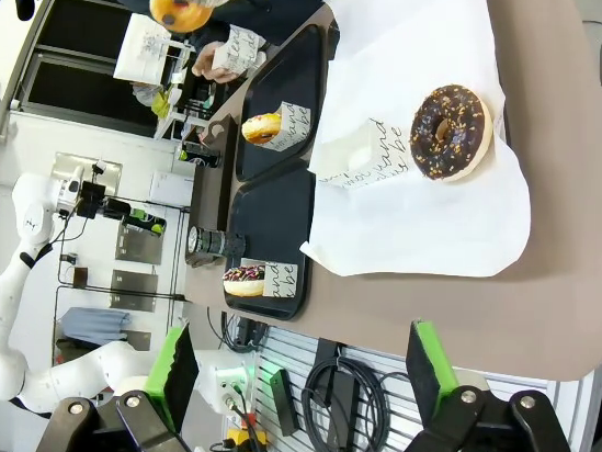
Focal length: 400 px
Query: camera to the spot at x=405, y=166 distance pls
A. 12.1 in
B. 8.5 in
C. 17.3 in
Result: C
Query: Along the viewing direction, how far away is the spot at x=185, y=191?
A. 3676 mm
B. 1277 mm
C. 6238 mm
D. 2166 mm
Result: A
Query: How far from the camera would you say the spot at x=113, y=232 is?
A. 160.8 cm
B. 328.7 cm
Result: B
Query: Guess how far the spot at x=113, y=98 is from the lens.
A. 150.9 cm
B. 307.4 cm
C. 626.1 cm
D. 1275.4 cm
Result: B
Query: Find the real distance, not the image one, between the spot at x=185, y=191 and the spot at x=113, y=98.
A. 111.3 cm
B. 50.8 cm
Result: A
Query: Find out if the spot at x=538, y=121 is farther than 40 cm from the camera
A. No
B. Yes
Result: A
